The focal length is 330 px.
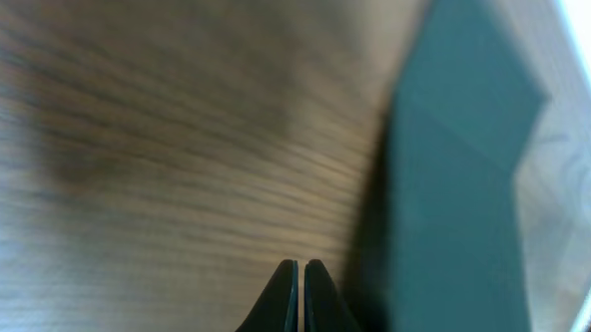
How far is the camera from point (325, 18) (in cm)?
12.9

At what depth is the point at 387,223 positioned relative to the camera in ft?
0.632

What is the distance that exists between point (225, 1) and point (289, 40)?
0.028 m

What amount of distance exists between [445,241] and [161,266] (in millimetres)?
195

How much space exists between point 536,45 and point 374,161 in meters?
0.186

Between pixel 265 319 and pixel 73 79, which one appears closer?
pixel 265 319

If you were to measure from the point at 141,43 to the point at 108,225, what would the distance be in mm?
58

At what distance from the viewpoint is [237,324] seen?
0.486 ft

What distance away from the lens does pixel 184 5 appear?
98 millimetres

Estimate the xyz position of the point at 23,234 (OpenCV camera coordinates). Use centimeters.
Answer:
(-7.7, 1.9, 9.1)

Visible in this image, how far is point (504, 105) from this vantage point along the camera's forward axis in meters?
0.239

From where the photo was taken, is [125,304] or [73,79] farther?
[125,304]

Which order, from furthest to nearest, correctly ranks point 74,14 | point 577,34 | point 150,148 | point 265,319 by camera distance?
point 577,34 → point 150,148 → point 74,14 → point 265,319

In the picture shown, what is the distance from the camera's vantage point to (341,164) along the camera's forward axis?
0.517ft

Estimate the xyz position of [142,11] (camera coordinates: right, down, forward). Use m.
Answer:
(-0.044, -0.044, 0.092)

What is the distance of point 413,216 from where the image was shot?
0.656 feet

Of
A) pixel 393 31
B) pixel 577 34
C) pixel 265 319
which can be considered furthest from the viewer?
pixel 577 34

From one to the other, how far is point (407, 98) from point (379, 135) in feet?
0.084

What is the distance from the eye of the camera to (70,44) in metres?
0.085

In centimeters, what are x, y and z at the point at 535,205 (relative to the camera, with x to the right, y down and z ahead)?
(27.0, 4.5, 35.7)

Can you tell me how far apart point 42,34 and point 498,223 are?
0.335 meters

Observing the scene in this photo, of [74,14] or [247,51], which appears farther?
[247,51]

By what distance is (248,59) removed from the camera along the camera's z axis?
11.5cm
